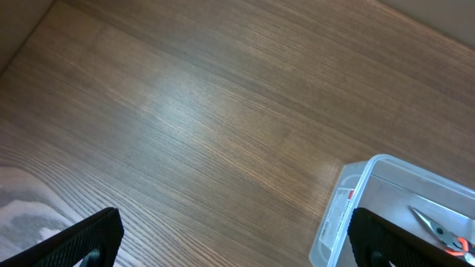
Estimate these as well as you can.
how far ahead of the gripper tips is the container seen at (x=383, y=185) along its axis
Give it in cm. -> 23.4 centimetres
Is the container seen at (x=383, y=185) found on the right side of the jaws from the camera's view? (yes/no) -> yes
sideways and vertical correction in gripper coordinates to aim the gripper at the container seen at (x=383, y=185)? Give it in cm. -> right by 23.0 centimetres, down by 16.6 centimetres
